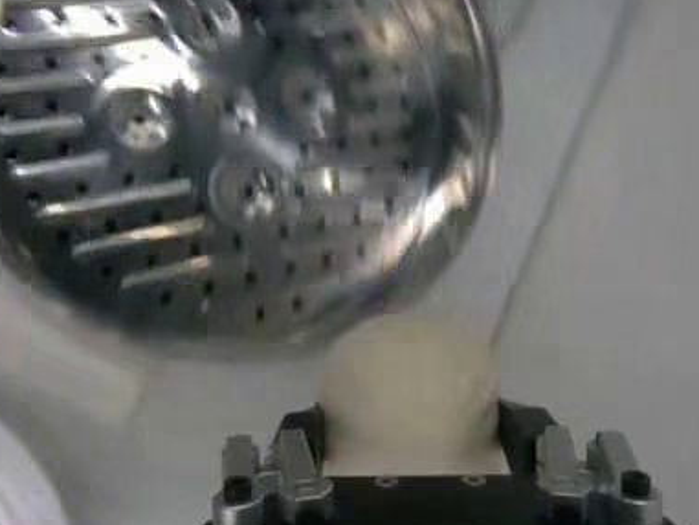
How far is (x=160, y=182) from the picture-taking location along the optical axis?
0.353 m

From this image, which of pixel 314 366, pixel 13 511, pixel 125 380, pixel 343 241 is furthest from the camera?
pixel 314 366

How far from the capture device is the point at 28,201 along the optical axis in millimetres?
329

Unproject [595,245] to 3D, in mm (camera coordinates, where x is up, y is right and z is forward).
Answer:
(18, 261, 625)

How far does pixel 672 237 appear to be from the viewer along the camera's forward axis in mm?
658

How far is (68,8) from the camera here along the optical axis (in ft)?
1.128

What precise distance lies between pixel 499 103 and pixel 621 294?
14.46 inches

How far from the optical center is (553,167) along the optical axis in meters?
0.625

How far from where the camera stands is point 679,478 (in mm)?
614

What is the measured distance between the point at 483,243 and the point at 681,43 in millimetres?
372

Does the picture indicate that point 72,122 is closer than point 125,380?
No

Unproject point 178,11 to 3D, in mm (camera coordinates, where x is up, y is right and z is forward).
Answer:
(146, -99, 363)

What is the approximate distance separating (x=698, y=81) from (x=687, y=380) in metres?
0.353

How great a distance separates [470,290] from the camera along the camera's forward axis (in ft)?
1.879

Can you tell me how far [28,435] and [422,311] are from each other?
0.327 metres

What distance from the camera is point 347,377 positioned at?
0.739 feet

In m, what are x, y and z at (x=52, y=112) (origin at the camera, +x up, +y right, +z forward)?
(0.080, -0.159, 0.336)

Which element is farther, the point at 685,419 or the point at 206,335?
the point at 685,419

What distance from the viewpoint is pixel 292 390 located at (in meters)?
0.510

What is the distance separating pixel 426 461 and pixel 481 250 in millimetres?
397

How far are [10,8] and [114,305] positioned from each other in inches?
6.53

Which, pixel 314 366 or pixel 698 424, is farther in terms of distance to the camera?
pixel 698 424

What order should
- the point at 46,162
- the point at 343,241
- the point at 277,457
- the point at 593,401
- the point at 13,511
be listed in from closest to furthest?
1. the point at 277,457
2. the point at 46,162
3. the point at 343,241
4. the point at 13,511
5. the point at 593,401
